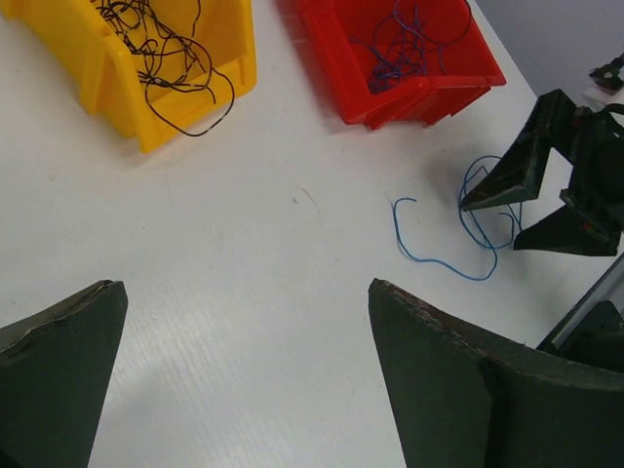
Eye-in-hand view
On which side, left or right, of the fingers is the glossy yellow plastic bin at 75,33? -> Left
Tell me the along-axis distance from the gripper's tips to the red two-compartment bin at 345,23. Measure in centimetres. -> 35.6 cm
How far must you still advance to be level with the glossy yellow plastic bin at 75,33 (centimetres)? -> 17.4 cm
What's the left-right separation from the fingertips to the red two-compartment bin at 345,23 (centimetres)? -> Right: 9.6 cm
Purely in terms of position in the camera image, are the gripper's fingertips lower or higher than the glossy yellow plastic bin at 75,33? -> Lower
